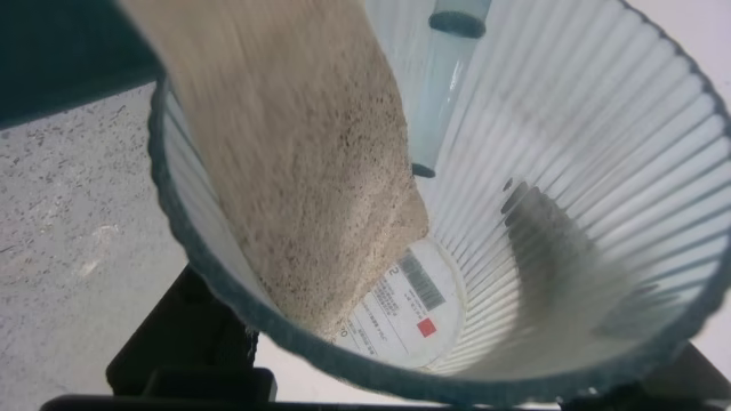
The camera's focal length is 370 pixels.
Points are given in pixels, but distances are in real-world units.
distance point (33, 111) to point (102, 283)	13.3 in
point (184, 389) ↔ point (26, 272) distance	10.0 in
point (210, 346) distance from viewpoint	2.9 in
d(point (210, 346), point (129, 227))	12.0 in
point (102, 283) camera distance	13.6 in
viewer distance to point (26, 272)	9.3 in
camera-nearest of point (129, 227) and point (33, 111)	point (33, 111)
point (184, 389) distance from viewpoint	2.4 in
